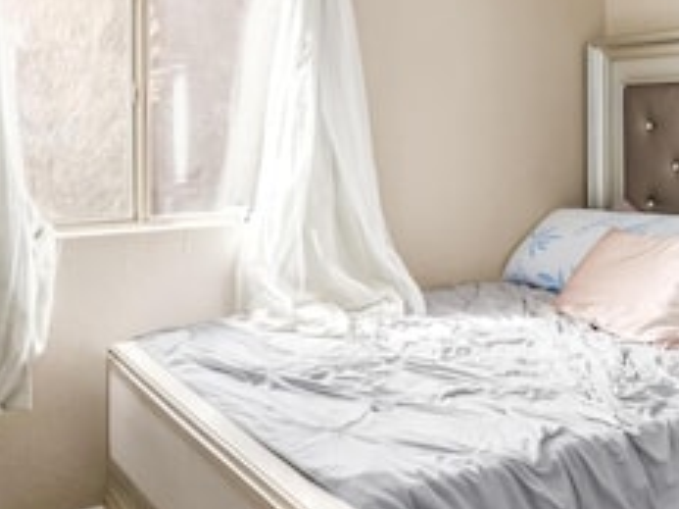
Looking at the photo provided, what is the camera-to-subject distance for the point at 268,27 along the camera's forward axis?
2.74 metres

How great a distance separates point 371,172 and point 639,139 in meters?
1.03

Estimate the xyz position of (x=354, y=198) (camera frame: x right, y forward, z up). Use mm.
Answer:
(58, 2743, 183)

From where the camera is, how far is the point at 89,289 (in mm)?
2581

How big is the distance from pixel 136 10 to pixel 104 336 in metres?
0.94

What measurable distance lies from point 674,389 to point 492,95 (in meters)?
1.51

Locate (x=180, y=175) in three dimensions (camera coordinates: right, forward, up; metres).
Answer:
(-0.46, 2.72, 0.25)

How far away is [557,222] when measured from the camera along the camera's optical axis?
121 inches

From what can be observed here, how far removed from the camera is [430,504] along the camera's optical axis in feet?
4.88

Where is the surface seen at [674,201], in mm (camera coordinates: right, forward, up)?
(1170, 2906, 183)

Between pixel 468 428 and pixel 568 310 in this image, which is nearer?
pixel 468 428

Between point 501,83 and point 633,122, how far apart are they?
0.51 metres

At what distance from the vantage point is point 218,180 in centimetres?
277

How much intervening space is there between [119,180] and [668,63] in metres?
1.87

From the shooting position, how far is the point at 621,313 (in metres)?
2.40

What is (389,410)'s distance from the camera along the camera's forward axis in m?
1.86

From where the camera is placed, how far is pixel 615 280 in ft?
8.19

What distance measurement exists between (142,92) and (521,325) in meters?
1.29

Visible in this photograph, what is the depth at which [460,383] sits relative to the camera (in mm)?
1994
